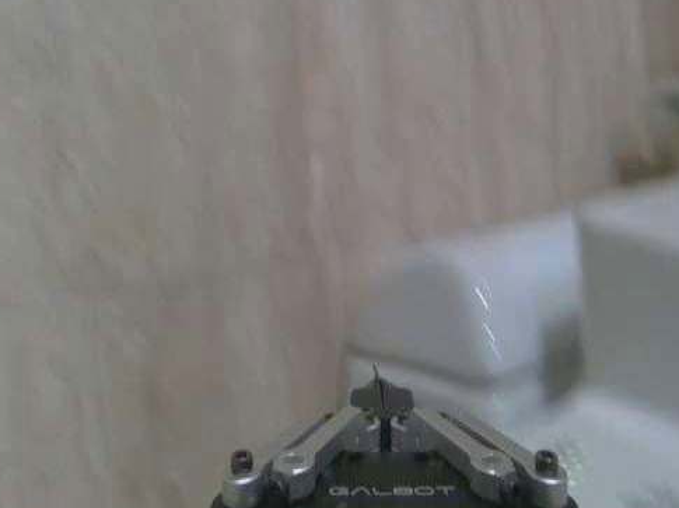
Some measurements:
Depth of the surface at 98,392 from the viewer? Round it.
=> 39 centimeters.
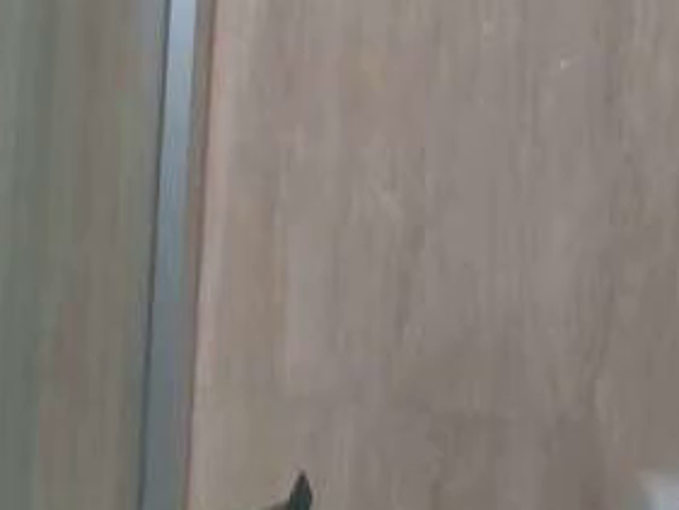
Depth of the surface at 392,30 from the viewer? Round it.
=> 66 centimeters.
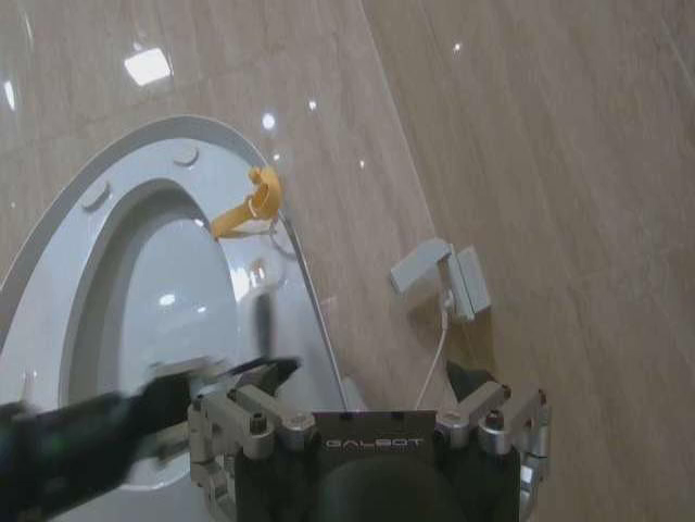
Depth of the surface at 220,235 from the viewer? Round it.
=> 43 centimeters.
